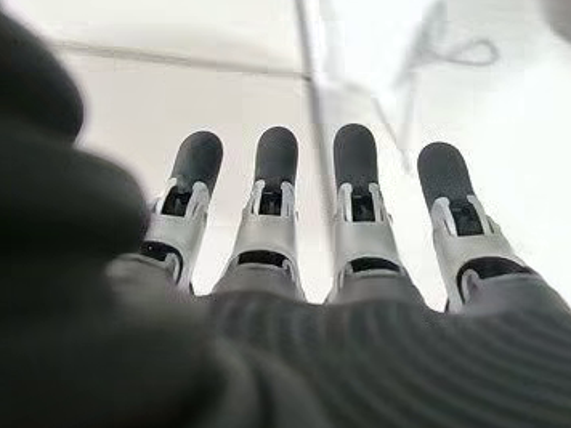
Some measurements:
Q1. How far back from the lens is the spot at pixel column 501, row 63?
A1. 44.2 centimetres, roughly.

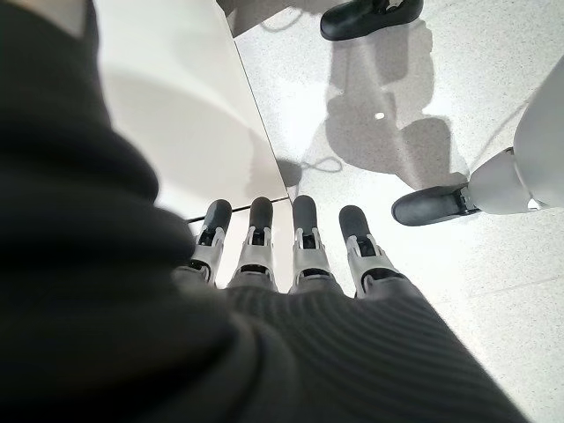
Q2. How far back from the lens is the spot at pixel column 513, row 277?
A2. 44.0 centimetres, roughly.

